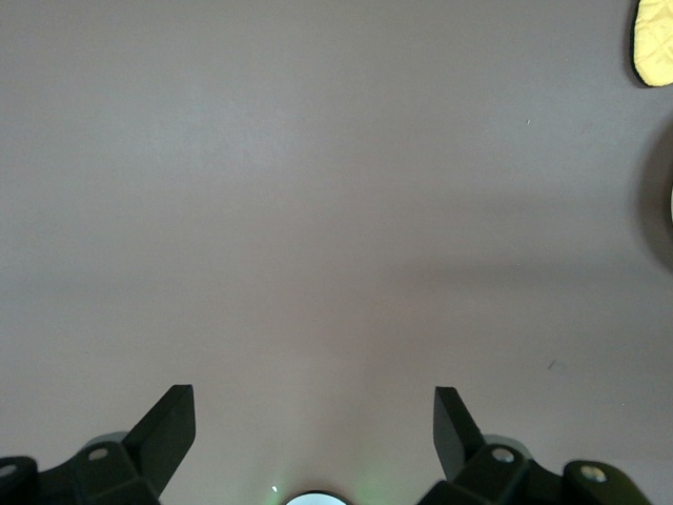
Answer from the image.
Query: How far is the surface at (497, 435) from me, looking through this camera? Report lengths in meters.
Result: 0.680 meters
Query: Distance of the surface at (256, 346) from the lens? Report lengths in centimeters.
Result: 66.3 centimeters
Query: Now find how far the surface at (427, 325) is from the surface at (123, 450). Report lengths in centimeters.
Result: 57.2 centimeters
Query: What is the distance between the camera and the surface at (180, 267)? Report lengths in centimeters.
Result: 63.9 centimeters
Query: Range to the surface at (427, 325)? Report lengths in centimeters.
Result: 64.3 centimeters
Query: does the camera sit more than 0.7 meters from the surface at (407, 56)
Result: no
